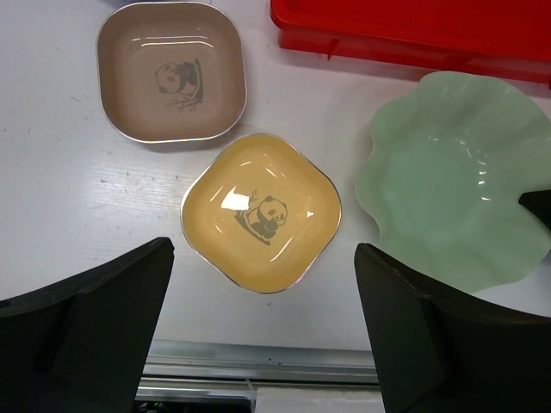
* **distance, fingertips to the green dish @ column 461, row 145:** 36 cm.
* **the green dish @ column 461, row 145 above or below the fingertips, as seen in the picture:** Above.
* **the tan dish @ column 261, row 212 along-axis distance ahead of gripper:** 15 cm.
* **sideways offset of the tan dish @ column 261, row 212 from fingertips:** Left 1 cm.
